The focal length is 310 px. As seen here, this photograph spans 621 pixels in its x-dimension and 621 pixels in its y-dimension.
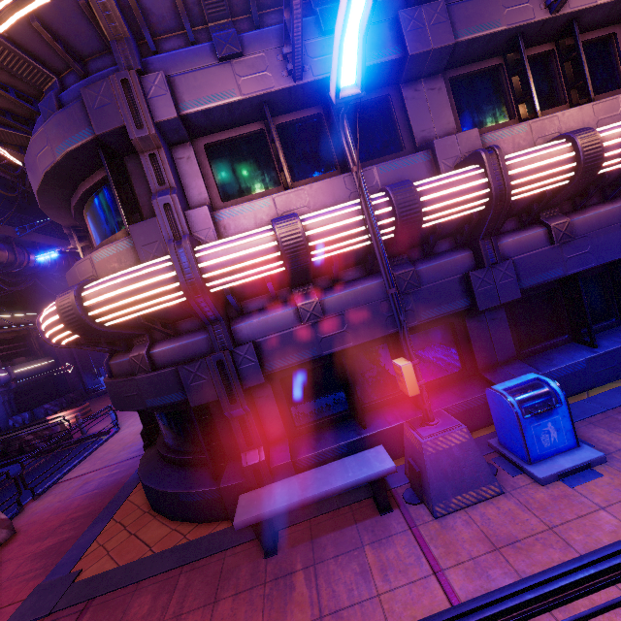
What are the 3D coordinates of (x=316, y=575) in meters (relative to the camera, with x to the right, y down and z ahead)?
(0.08, 3.46, 4.05)

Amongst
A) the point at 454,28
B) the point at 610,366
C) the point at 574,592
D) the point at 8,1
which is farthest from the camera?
the point at 610,366

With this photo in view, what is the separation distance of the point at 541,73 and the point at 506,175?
375cm

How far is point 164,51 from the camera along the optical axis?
17.5 ft

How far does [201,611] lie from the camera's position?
405cm

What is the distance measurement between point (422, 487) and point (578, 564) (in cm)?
271

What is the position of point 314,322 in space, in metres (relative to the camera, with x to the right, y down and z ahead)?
(0.08, 0.22, 5.64)

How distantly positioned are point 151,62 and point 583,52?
7987 millimetres

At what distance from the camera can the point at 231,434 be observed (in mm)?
5914

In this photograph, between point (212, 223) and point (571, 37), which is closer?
point (212, 223)

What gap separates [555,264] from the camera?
5.99 meters

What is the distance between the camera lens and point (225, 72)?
5.30m

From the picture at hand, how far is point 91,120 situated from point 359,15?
442 cm

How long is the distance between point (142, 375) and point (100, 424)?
14221 mm

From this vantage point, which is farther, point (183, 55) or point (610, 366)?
point (610, 366)

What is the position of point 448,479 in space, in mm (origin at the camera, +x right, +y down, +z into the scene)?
(1964, 2405, 4410)

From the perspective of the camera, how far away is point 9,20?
15.2 ft

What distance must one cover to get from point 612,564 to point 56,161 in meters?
8.52

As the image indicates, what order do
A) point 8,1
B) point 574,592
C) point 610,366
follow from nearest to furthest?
point 574,592 → point 8,1 → point 610,366

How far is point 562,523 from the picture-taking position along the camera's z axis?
3742mm

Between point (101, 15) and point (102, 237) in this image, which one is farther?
point (102, 237)

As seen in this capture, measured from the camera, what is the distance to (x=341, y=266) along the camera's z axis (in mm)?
5621

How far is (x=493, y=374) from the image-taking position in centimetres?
625
